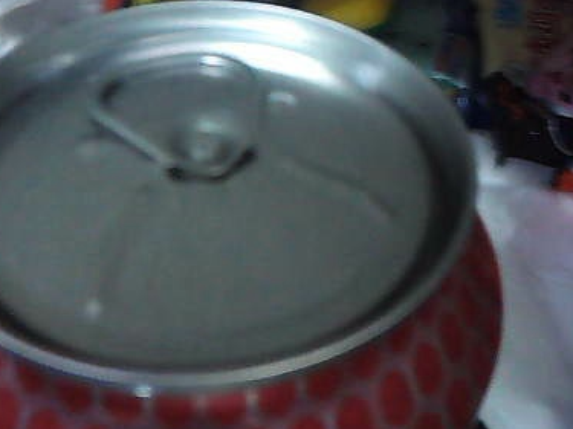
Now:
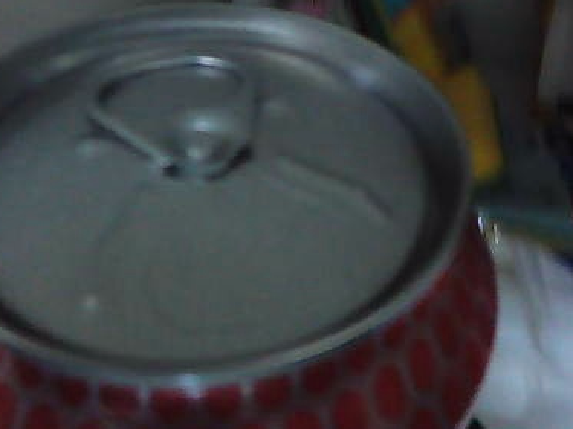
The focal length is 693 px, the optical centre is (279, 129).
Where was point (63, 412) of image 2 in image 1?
on the gripper
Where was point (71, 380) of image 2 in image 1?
on the gripper
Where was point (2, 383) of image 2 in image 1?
on the gripper
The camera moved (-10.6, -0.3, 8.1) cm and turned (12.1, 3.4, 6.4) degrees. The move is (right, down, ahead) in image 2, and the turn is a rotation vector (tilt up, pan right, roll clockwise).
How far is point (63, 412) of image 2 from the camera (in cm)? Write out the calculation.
Same point in image 1: it moves with the camera, so can't triangulate
Depth ≈ 6.1 cm
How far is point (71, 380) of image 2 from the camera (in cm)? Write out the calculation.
Same point in image 1: it moves with the camera, so can't triangulate
Depth ≈ 6.2 cm
